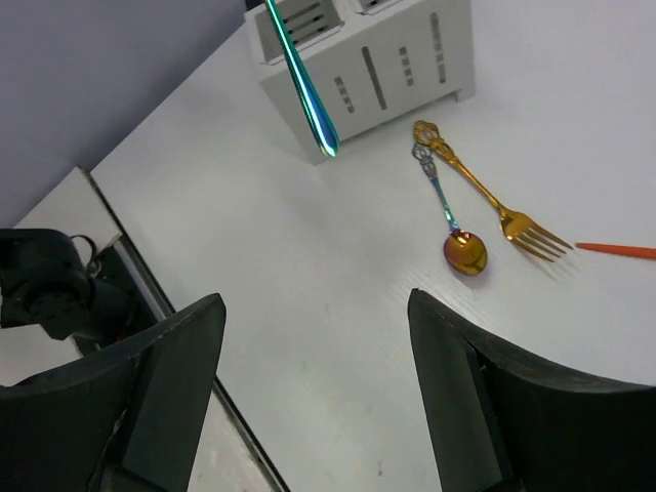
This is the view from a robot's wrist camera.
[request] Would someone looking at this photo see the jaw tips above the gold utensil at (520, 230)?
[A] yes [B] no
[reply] [B]
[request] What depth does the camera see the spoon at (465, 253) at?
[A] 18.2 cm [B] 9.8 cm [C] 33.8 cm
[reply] [C]
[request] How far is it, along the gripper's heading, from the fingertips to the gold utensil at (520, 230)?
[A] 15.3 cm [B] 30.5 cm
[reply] [A]
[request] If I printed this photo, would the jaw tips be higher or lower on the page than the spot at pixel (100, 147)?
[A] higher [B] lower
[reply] [B]
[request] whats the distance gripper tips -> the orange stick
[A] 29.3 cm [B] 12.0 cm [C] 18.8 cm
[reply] [A]
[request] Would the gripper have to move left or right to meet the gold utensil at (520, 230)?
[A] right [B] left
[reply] [A]
